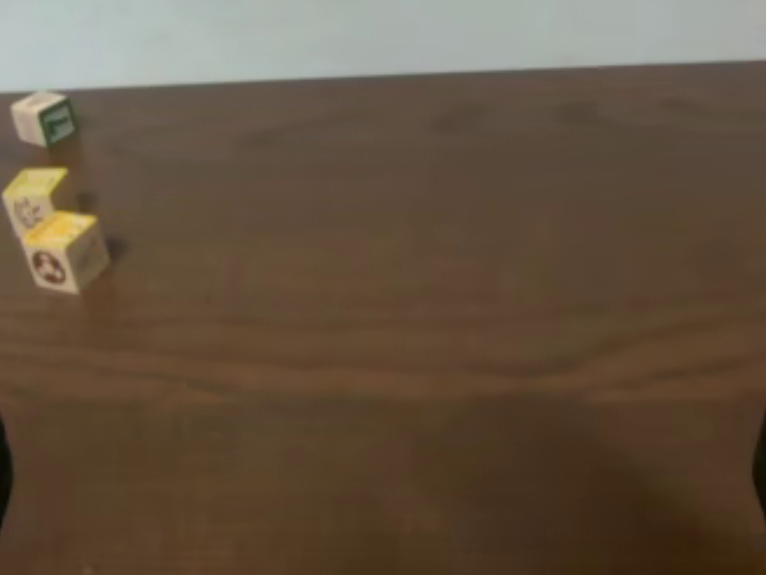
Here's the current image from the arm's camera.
The range from the camera to the green-faced cube located at (x=43, y=118) is 21 inches.
The distance between the lens and the yellow-faced cube located at (x=64, y=241) is 15 inches.
